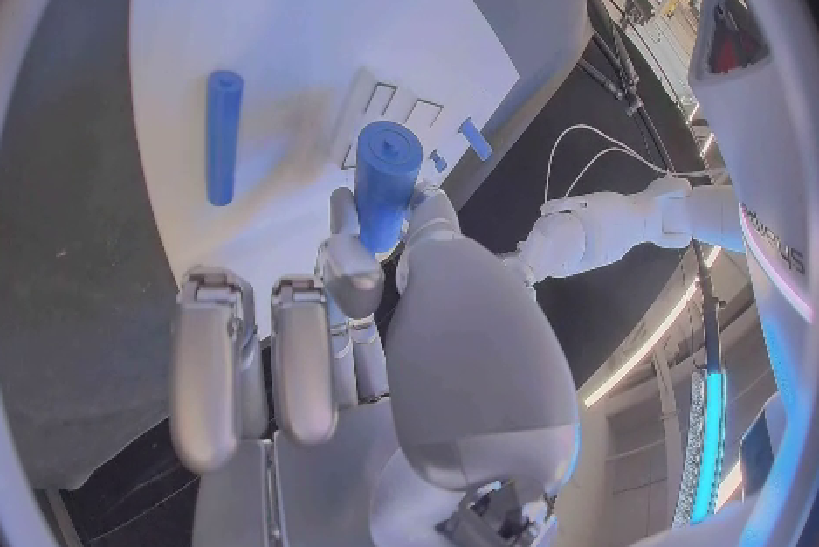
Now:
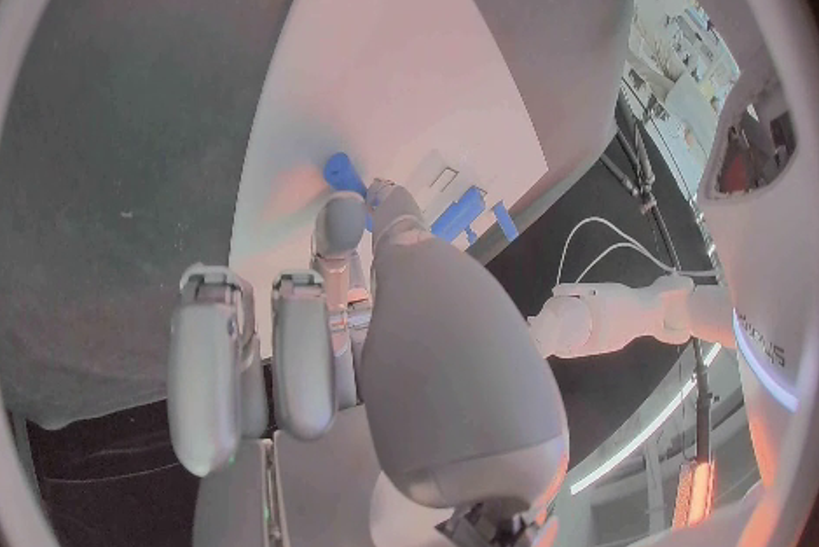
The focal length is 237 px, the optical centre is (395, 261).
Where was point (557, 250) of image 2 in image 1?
[542, 165]
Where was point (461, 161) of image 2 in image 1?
[399, 77]
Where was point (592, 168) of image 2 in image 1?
[571, 75]
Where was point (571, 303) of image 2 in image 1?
[562, 219]
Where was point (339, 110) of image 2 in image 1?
[221, 56]
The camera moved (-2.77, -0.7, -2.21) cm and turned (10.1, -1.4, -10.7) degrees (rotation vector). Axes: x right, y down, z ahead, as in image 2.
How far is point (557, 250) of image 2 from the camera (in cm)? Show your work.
Match in image 1: (542, 165)
Lens distortion: too large to triangulate
Depth by eye ≈ 66.0 cm
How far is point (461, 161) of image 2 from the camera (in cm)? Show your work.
Match in image 1: (399, 77)
Lens distortion: too large to triangulate
Depth by eye ≈ 18.1 cm
